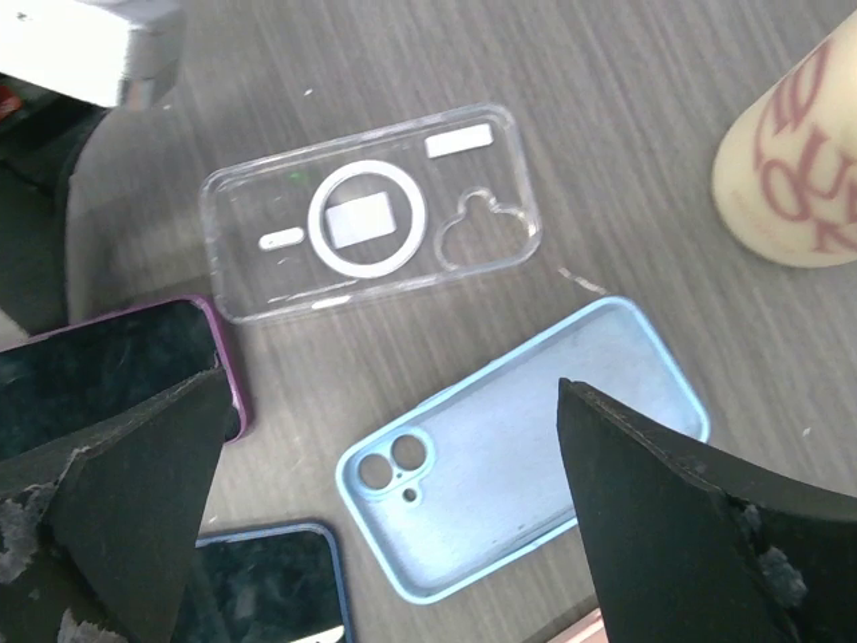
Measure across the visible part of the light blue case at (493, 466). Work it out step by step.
True size ~ 15.3 cm
Opposite edges: (367, 540), (674, 361)
Apparent size = sqrt((674 - 367)**2 + (540 - 361)**2) = 355 px
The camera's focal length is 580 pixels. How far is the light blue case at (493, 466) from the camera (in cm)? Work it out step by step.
Distance from the camera = focal length * true size / apparent size = 580 * 15.3 / 355 = 25.0 cm
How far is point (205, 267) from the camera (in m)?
0.28
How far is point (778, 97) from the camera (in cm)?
20.0
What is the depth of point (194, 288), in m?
0.28
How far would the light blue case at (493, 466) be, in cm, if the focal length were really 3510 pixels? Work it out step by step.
Distance from the camera = focal length * true size / apparent size = 3510 * 15.3 / 355 = 151.3 cm
